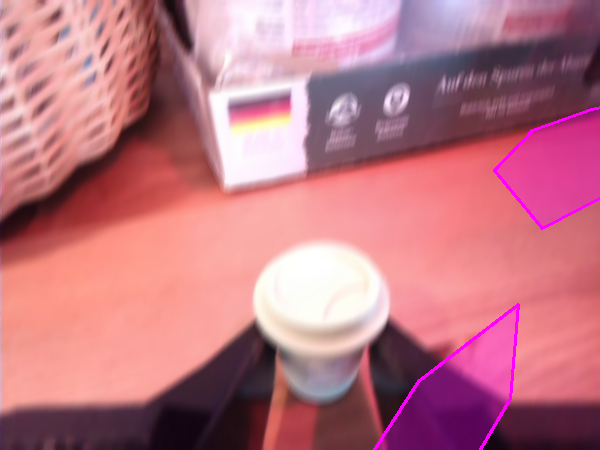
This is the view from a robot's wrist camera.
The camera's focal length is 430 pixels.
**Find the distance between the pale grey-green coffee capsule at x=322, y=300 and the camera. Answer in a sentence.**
Measured from the camera, the pale grey-green coffee capsule at x=322, y=300 is 9.7 centimetres away.

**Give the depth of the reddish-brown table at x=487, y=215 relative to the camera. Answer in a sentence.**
The estimated depth of the reddish-brown table at x=487, y=215 from the camera is 19.3 centimetres.

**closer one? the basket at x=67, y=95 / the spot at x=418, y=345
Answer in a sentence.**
Looking at the basket at x=67, y=95 and the spot at x=418, y=345, the camera sits closer to the spot at x=418, y=345.

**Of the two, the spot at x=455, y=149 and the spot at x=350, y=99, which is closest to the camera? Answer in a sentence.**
Checking the spot at x=455, y=149 against the spot at x=350, y=99, the one with less depth is the spot at x=350, y=99.

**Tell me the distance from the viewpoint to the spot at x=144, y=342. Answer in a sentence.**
Measured from the camera, the spot at x=144, y=342 is 14.9 centimetres away.

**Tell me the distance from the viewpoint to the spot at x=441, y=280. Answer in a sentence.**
From the viewpoint of this photo, the spot at x=441, y=280 is 16.7 centimetres away.

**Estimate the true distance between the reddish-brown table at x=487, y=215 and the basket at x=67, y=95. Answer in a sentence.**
Measured point to point, the reddish-brown table at x=487, y=215 and the basket at x=67, y=95 are 18.3 centimetres apart.

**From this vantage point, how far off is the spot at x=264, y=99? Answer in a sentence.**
Seen from the camera, the spot at x=264, y=99 lies at a depth of 17.0 centimetres.

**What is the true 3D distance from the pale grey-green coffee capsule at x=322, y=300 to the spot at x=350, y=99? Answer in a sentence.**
The direct distance between the pale grey-green coffee capsule at x=322, y=300 and the spot at x=350, y=99 works out to 11.5 centimetres.

